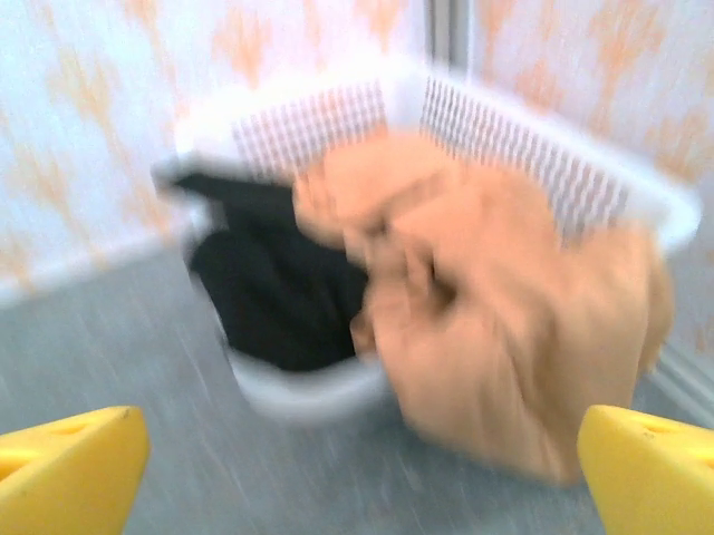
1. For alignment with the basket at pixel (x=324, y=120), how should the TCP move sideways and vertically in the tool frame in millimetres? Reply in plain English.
40 mm to the left and 8 mm up in the gripper's frame.
